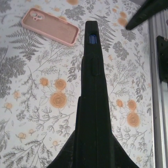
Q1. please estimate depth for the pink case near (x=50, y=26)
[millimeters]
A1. 432 mm

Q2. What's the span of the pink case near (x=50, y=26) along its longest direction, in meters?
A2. 0.156 m

